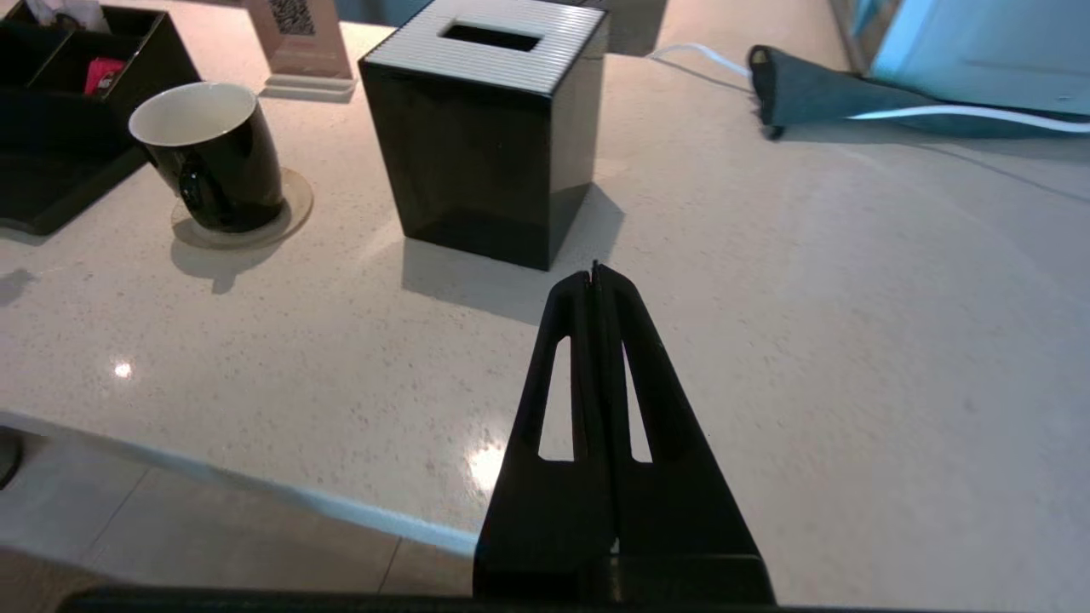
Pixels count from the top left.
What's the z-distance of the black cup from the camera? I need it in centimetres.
40

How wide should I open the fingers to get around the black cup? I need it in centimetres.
8

